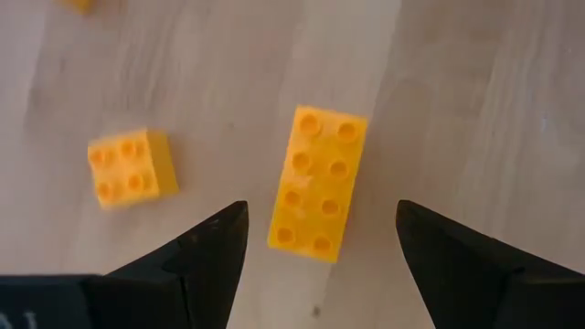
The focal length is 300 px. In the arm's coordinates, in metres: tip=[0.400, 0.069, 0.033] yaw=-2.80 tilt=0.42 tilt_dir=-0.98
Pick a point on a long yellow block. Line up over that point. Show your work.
Long yellow block: pixel (320, 183)
Going straight down, the gripper lands at: (323, 211)
Error right in the picture ≈ -0.002 m
Error up in the picture ≈ 0.013 m
Picture right, in the arm's axes = (cos(yaw), sin(yaw)) = (cos(-2.80), sin(-2.80)) = (-0.942, -0.335)
Picture up, in the arm's axes = (-sin(yaw), cos(yaw)) = (0.335, -0.942)
Move = error right · picture right + error up · picture up = -0.002 · (-0.942, -0.335) + 0.013 · (0.335, -0.942) = (0.006, -0.012) m
Goal = tip + move = (0.400, 0.069) + (0.006, -0.012) = (0.406, 0.057) m
Distance to move = √(0.006² + (-0.012)²) = 0.013 m
Lined up already (within 0.02 m)? 0.013 < 0.02, so yes
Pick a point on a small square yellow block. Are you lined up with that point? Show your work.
Small square yellow block: pixel (131, 168)
Going straight down, the gripper lands at: (323, 211)
Error right in the picture ≈ -0.100 m
Error up in the picture ≈ 0.022 m
Picture right, in the arm's axes = (cos(yaw), sin(yaw)) = (cos(-2.80), sin(-2.80)) = (-0.942, -0.335)
Picture up, in the arm's axes = (-sin(yaw), cos(yaw)) = (0.335, -0.942)
Move = error right · picture right + error up · picture up = -0.100 · (-0.942, -0.335) + 0.022 · (0.335, -0.942) = (0.102, 0.013) m
Goal = tip + move = (0.400, 0.069) + (0.102, 0.013) = (0.502, 0.082) m
Distance to move = √(0.102² + 0.013²) = 0.103 m
Lined up (within 0.02 m)? 0.103 ≥ 0.02, so no
